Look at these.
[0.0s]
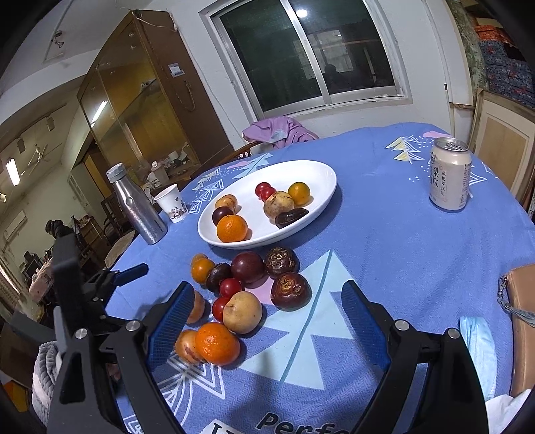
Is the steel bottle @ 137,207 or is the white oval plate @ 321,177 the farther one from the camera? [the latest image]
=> The steel bottle.
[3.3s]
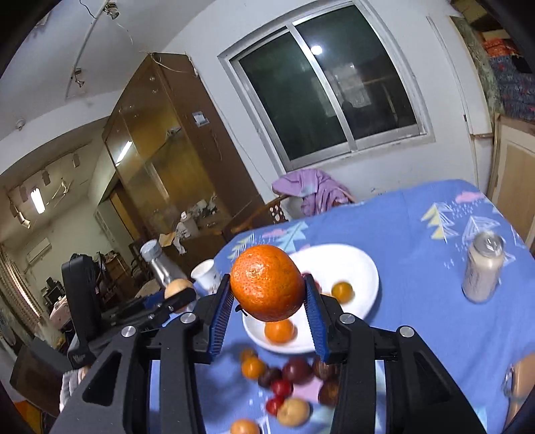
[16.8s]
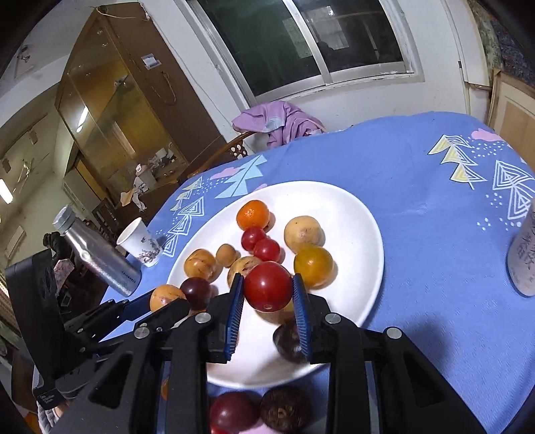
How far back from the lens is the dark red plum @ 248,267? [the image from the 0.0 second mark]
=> About 9.3 inches.
